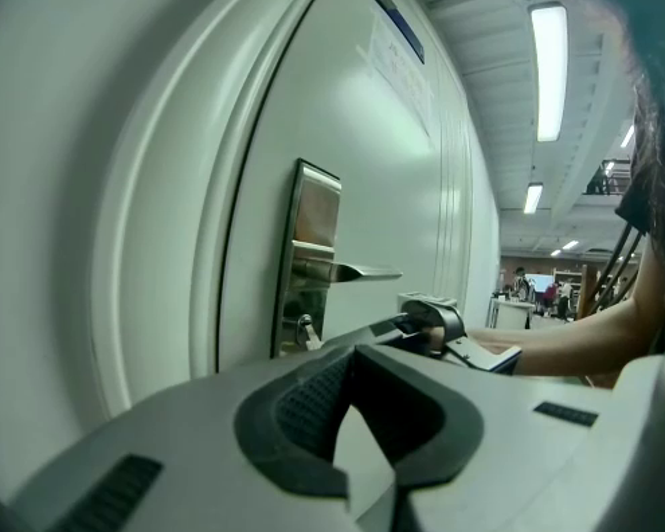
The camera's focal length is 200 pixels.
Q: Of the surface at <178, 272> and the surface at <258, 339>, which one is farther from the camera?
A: The surface at <258, 339>
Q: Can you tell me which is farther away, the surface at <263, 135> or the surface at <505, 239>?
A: The surface at <505, 239>
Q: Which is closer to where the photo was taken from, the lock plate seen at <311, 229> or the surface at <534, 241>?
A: The lock plate seen at <311, 229>
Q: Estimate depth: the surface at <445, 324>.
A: Approx. 0.173 m
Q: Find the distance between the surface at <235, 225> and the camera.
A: Approx. 0.188 m
